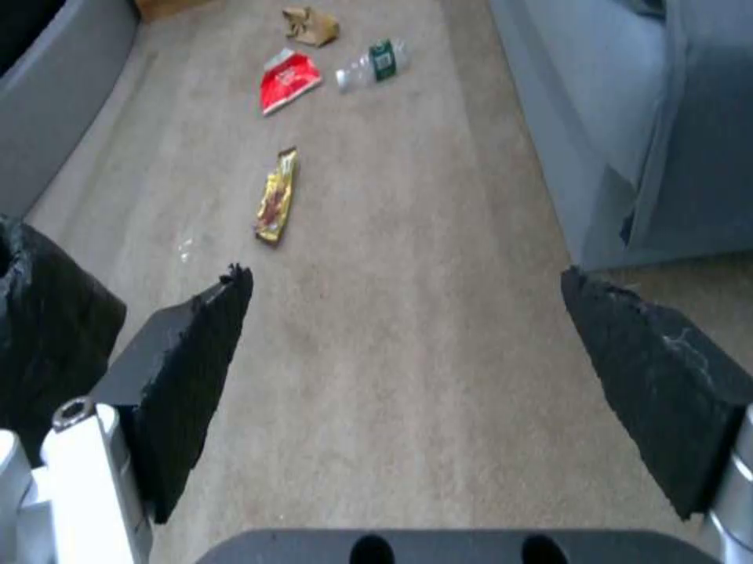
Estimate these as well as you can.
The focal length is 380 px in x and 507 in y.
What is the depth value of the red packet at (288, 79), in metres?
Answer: Approx. 0.978 metres.
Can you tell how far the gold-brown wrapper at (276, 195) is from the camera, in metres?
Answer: Approx. 0.809 metres.
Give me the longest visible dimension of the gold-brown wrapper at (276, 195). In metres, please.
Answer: Approx. 0.194 metres.
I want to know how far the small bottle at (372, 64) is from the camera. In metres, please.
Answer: Approx. 0.924 metres.
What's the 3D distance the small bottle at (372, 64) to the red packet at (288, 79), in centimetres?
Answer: Approx. 22.5 centimetres.
